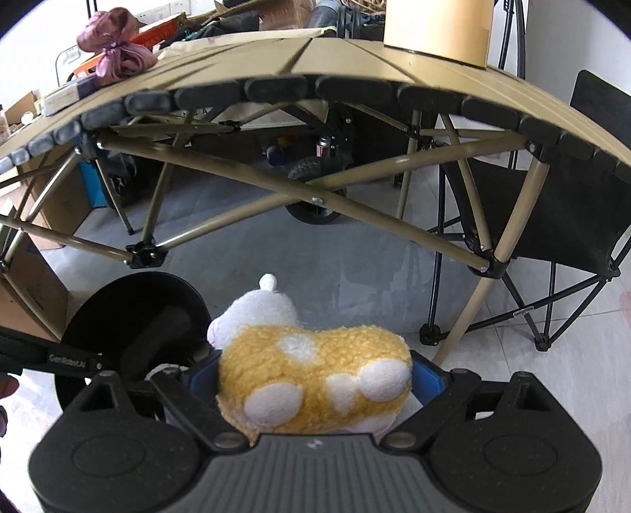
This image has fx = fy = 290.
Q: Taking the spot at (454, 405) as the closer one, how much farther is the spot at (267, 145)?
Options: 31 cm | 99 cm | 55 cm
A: 99 cm
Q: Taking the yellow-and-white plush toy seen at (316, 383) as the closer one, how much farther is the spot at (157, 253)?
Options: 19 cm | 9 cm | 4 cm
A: 19 cm
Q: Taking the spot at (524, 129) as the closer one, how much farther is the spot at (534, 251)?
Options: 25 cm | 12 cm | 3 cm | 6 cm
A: 25 cm
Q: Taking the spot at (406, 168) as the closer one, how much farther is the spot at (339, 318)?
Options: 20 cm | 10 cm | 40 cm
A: 40 cm
